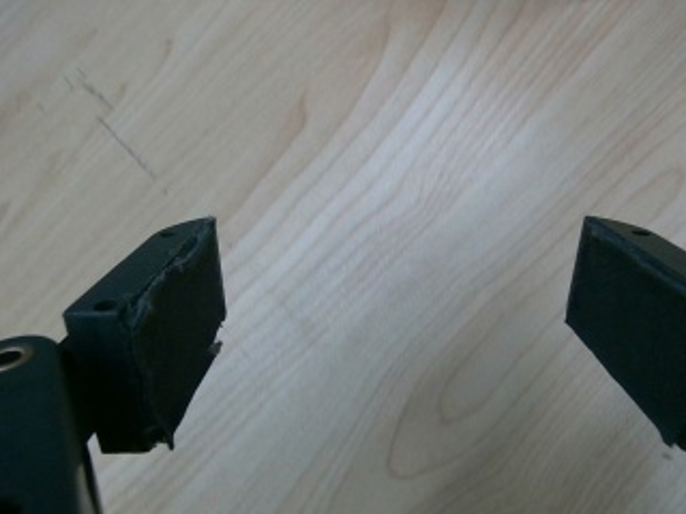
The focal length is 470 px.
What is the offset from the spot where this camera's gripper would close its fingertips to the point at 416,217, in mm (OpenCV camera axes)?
(11, -16, 49)

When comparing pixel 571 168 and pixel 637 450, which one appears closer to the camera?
pixel 637 450

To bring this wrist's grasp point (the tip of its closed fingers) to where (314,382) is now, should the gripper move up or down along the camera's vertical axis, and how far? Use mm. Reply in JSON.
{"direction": "down", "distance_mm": 39}

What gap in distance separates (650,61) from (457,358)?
120 millimetres

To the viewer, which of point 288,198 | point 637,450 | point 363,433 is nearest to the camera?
point 637,450

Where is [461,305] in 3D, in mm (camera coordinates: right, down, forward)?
(37, 15, 144)

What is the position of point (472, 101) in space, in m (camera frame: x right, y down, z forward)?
(0.048, -0.057, 0.169)

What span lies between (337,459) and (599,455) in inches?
2.87

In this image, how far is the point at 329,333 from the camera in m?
0.156

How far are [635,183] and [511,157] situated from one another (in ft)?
0.127

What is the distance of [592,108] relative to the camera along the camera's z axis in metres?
0.153

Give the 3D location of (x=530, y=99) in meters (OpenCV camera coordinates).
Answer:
(0.067, -0.056, 0.161)

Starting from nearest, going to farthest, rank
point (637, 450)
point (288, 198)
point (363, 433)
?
1. point (637, 450)
2. point (363, 433)
3. point (288, 198)

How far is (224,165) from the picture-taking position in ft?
0.654

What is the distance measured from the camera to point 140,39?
9.96 inches

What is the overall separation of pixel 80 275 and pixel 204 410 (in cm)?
9.1

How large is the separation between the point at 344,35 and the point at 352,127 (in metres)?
0.050

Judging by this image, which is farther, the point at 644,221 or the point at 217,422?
the point at 217,422

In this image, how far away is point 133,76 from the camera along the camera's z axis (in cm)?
24.4

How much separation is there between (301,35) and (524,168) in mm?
122

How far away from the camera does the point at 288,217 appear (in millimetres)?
178

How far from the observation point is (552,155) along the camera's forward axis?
15.1 centimetres

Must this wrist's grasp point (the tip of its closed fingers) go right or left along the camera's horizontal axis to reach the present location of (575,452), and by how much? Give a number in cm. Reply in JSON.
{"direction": "right", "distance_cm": 4.7}

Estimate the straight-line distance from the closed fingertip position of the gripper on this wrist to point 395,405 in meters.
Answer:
0.052

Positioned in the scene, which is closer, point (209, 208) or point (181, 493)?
point (181, 493)

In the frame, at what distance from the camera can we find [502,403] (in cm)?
13.1

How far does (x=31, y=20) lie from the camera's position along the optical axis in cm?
30.0
